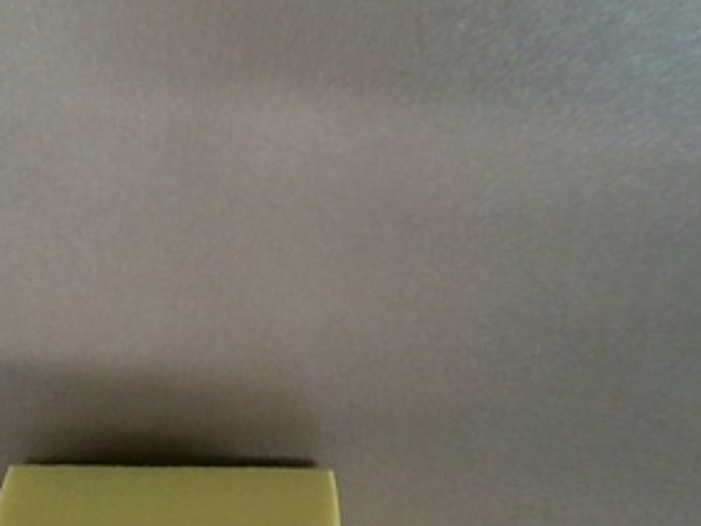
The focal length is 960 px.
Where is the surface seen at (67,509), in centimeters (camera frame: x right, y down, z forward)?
(-4.8, 4.2, 15.8)

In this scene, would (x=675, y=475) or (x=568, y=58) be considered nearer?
(x=568, y=58)

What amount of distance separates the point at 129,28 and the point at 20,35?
0.018 meters

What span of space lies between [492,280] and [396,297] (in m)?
0.018

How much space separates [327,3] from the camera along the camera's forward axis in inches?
6.30

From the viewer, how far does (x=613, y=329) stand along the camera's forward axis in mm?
185

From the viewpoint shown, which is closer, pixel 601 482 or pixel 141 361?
pixel 141 361

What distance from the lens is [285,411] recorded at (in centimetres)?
18.1

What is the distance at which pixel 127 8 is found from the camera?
6.11 inches

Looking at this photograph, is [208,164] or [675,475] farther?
[675,475]

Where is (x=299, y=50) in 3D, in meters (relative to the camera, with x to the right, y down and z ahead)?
(-0.009, -0.036, 0.161)

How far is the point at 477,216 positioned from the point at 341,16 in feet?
0.141

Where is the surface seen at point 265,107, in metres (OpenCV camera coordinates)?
(-0.015, -0.027, 0.163)

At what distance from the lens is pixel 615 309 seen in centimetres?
18.4

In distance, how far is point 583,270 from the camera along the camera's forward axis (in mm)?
181

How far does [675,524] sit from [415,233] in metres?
0.082

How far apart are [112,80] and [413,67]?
0.051 meters

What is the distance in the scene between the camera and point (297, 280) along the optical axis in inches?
6.83

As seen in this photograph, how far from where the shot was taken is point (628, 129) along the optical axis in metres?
0.174

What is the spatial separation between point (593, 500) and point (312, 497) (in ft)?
0.200

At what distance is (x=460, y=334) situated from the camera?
0.594 feet
